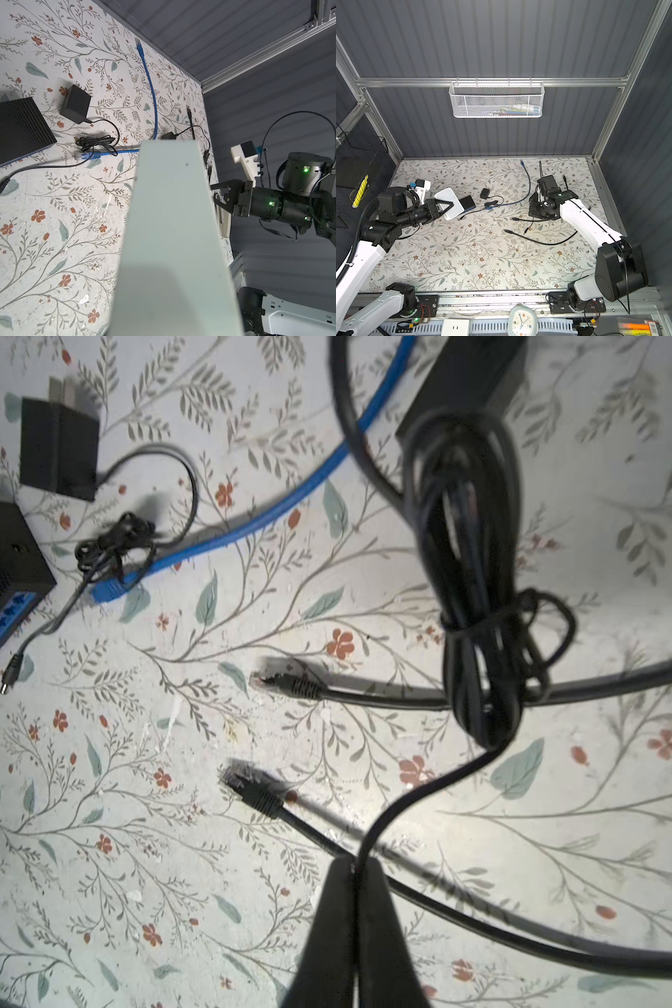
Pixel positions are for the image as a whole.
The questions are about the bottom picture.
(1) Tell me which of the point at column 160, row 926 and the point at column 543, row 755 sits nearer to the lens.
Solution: point at column 543, row 755
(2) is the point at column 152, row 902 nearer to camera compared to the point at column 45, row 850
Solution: Yes
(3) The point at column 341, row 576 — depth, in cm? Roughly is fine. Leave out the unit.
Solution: 20
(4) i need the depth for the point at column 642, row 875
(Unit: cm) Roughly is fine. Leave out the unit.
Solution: 16
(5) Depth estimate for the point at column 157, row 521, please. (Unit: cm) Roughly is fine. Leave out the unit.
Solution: 24
